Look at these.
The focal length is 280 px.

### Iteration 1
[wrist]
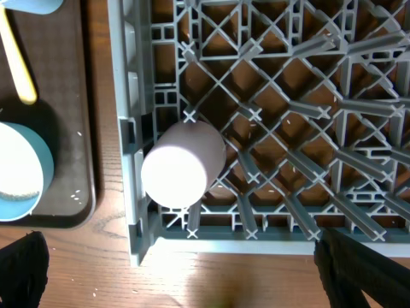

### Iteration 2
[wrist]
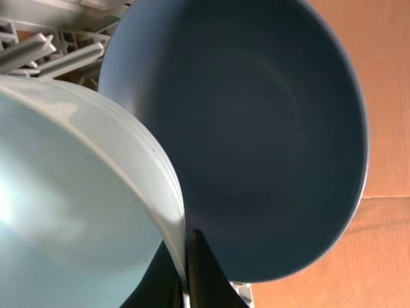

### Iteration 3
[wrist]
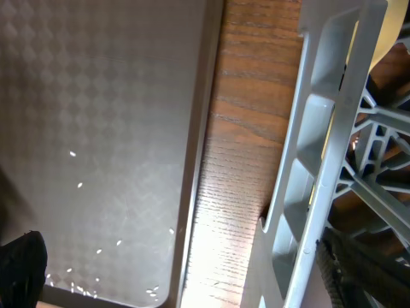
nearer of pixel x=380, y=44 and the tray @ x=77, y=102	Pixel x=380, y=44
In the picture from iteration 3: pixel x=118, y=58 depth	22.6 centimetres
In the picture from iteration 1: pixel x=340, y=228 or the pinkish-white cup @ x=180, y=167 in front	The pinkish-white cup @ x=180, y=167
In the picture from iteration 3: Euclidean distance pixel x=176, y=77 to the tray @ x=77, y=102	9.4 centimetres
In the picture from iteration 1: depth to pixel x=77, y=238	35.9 centimetres
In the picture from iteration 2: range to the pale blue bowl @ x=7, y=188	12.4 centimetres
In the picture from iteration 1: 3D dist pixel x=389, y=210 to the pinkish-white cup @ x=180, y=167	25.1 centimetres
